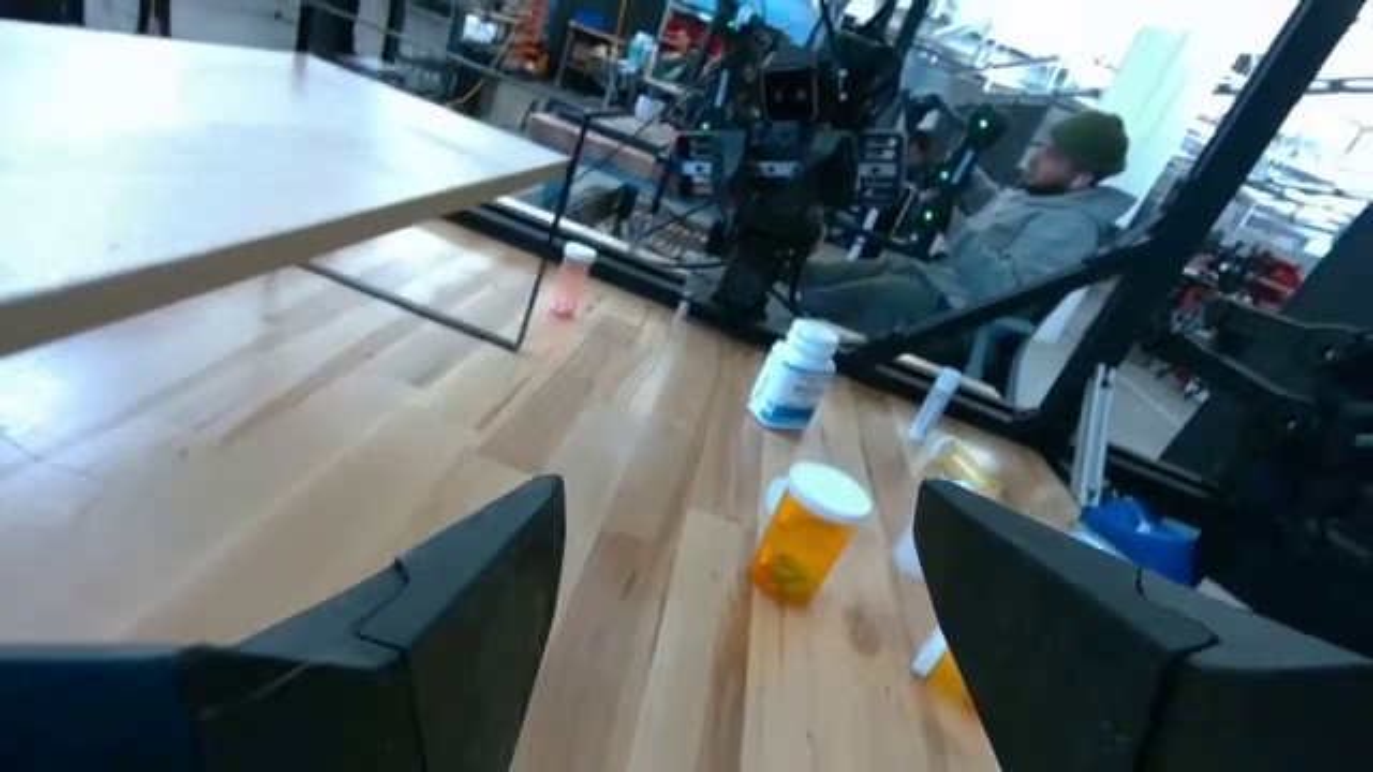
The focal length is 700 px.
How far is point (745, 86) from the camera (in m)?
0.568
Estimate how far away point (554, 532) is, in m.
0.099
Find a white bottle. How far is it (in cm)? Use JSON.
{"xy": [788, 387], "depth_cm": 55.6}
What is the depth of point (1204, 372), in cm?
78.1
